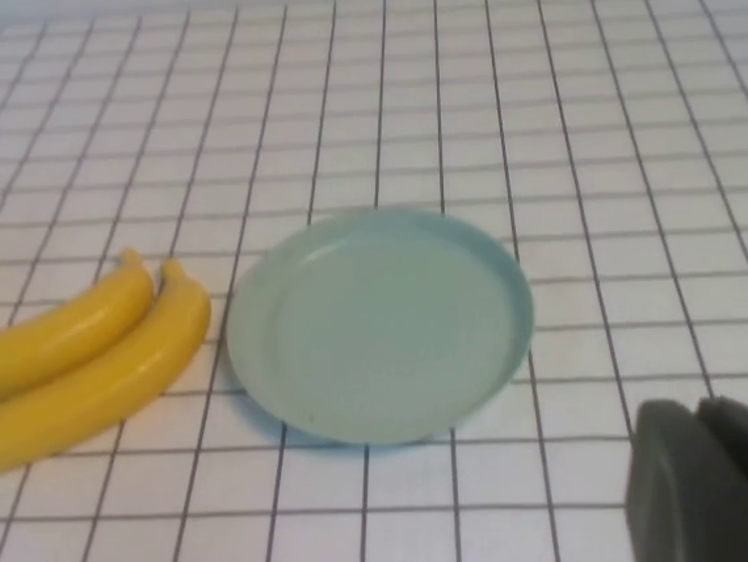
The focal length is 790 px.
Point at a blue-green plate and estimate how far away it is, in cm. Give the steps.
Pixel: (379, 323)
Edges: (225, 334), (533, 318)
Size in the image = sqrt((533 - 225)^2 + (334 - 318)^2) = 308 px
True size: about 18.9 cm
Distance = focal length * true size / size in the image = 790 * 18.9 / 308 = 48.5 cm
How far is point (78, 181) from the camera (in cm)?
63.1
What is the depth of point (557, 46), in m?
0.694
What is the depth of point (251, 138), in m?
0.648
